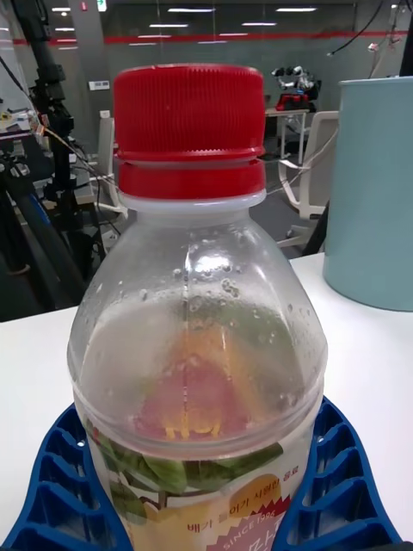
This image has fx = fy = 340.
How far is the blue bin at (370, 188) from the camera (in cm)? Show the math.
Physical size ≈ 22.6 cm
Opposite edges: (367, 79), (367, 306)
Size in the image = 306 - 79 = 227 px
Depth = focal length · physical size / size in the image = 340 · 22.6 / 227 = 33.9 cm
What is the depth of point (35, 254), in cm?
71.7
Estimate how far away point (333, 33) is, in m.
6.55
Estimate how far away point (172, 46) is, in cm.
603.5
